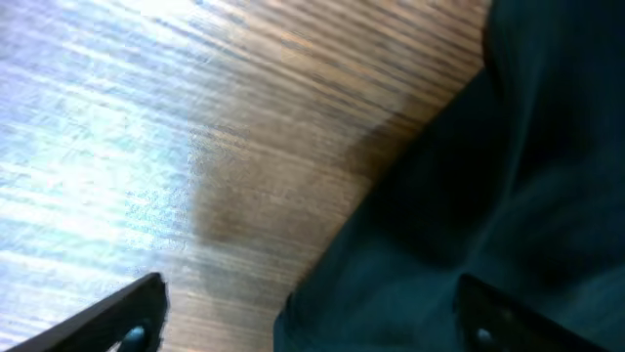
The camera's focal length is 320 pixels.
gripper centering move for the garment at pixel (493, 205)	Right 6.4 cm / up 1.4 cm.
the garment at pixel (493, 205) range from camera	11.0 cm.
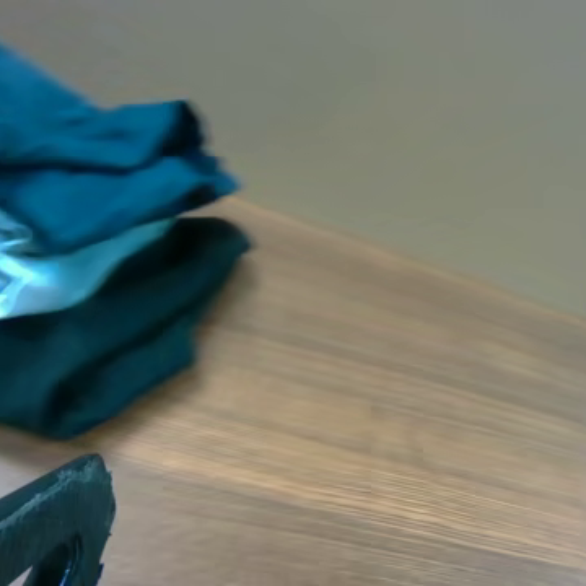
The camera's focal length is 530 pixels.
the black garment at pixel (43, 373) range from camera	24.6 cm.
